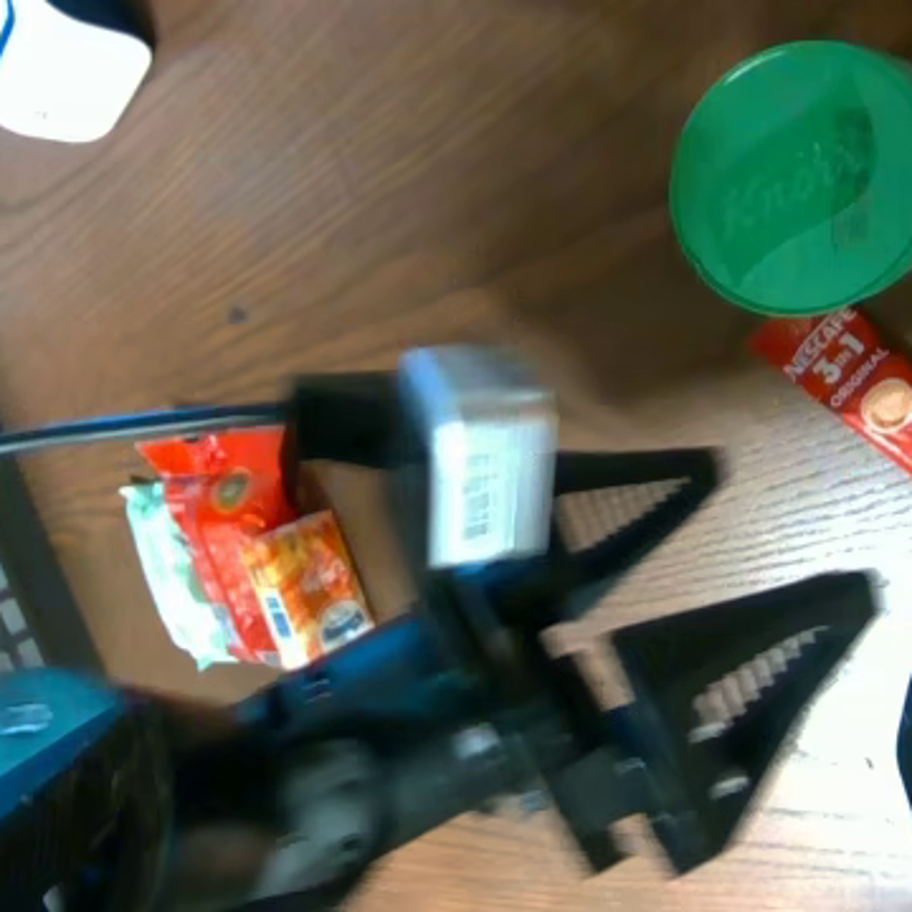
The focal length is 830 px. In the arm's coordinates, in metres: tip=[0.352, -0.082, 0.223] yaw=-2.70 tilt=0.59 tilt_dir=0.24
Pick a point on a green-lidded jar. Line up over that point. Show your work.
Green-lidded jar: pixel (827, 165)
Spot straight below the gripper: (890, 383)
Offset right in the image ≈ -0.009 m
Offset up in the image ≈ 0.067 m
Image right, in the arm's axes = (cos(yaw), sin(yaw)) = (cos(-2.70), sin(-2.70)) = (-0.904, -0.427)
Image up, in the arm's axes = (-sin(yaw), cos(yaw)) = (0.427, -0.904)
Move = offset right × image right + offset up × image up = -0.009 × (-0.904, -0.427) + 0.067 × (0.427, -0.904) = (0.037, -0.057) m
Goal = tip + move = (0.352, -0.082) + (0.037, -0.057) = (0.389, -0.139) m
Length of the move = √(0.037² + (-0.057)²) = 0.068 m
Lined up before moving (within 0.02 m)? 0.068 ≥ 0.02, so no
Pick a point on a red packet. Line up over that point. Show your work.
Red packet: pixel (860, 378)
Spot straight below the gripper: (890, 383)
Offset right in the image ≈ -0.010 m
Offset up in the image ≈ 0.000 m
Image right, in the arm's axes = (cos(yaw), sin(yaw)) = (cos(-2.70), sin(-2.70)) = (-0.904, -0.427)
Image up, in the arm's axes = (-sin(yaw), cos(yaw)) = (0.427, -0.904)
Move = offset right × image right + offset up × image up = -0.010 × (-0.904, -0.427) + 0.000 × (0.427, -0.904) = (0.009, 0.004) m
Goal = tip + move = (0.352, -0.082) + (0.009, 0.004) = (0.361, -0.078) m
Length of the move = √(0.009² + 0.004²) = 0.010 m
Lined up before moving (within 0.02 m)? 0.010 < 0.02, so yes
